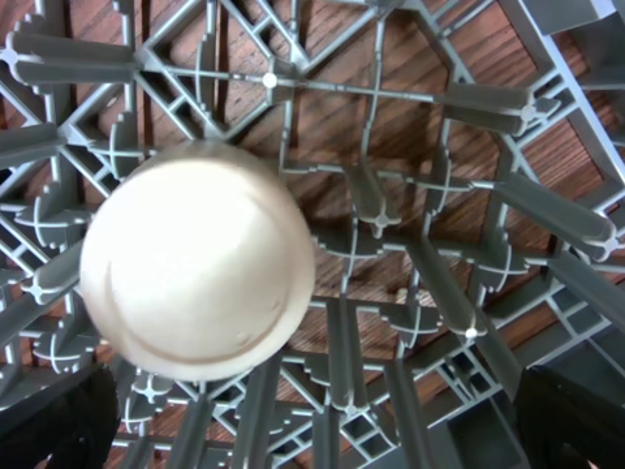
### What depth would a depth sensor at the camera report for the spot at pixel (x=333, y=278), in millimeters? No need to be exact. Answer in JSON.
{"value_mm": 235}

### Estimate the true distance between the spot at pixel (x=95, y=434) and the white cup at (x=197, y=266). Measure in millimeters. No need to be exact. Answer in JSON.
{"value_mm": 40}

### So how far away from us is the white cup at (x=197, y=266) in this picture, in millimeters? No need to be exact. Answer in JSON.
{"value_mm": 98}

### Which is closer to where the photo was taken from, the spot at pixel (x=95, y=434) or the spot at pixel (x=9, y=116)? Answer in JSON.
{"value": "spot at pixel (x=95, y=434)"}

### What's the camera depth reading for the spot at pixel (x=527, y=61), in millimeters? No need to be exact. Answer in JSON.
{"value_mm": 196}

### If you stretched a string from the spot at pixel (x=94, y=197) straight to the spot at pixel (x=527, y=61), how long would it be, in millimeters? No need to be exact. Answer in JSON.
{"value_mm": 224}

